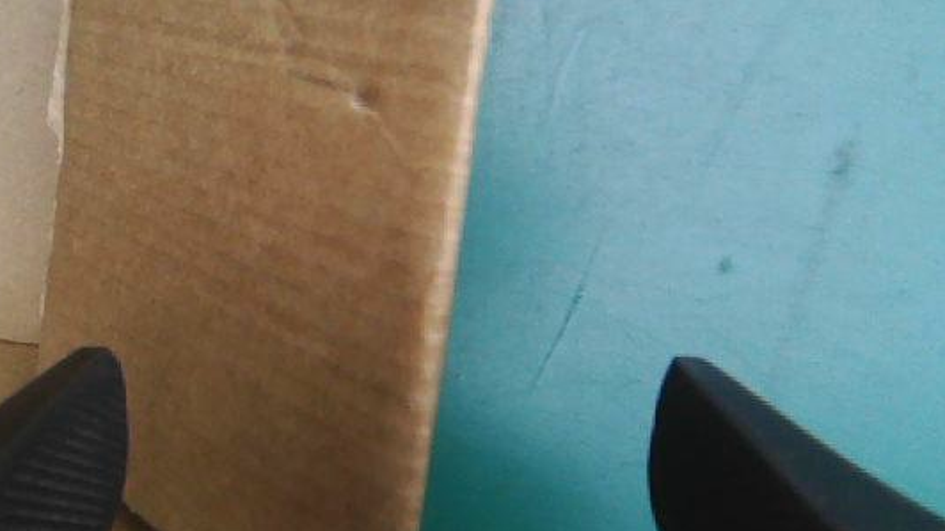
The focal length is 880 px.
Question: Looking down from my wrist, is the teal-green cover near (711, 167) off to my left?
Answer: no

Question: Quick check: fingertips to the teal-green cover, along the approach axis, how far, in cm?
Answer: around 9.8cm

